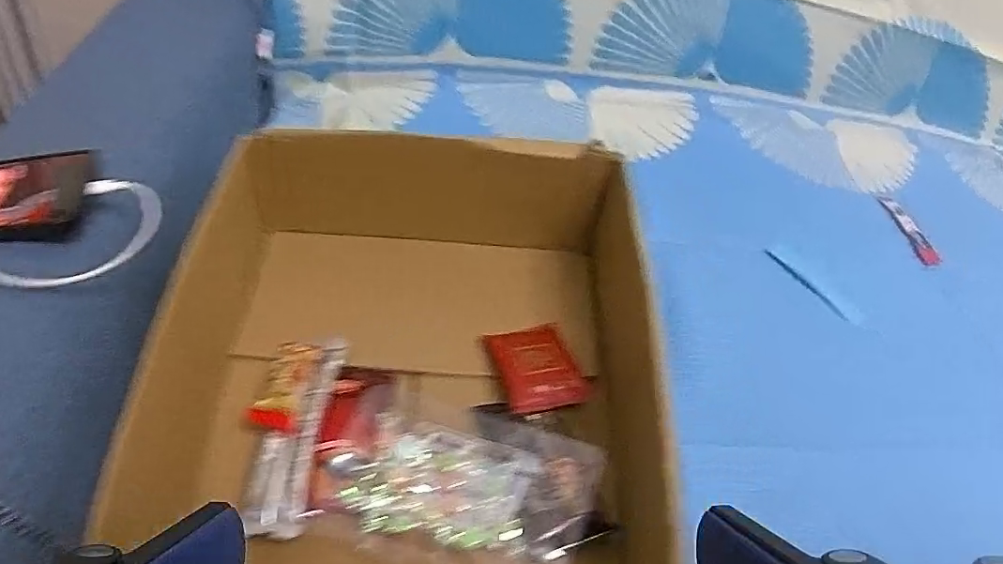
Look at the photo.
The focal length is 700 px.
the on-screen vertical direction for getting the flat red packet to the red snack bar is up
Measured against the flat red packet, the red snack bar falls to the right in the image.
